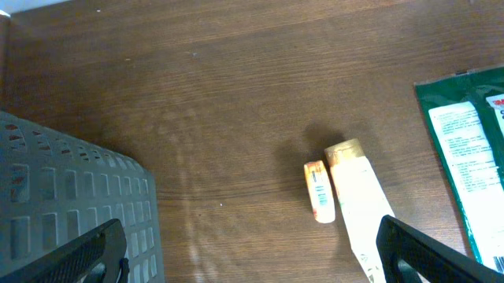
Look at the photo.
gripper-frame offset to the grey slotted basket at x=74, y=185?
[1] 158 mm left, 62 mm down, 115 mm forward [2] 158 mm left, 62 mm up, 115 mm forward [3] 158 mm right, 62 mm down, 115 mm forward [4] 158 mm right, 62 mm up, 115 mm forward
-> 1
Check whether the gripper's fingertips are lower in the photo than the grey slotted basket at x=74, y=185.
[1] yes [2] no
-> 1
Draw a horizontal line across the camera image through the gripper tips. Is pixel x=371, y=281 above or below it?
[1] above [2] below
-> 2
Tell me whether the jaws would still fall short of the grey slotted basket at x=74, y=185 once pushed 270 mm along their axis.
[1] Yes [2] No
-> 2
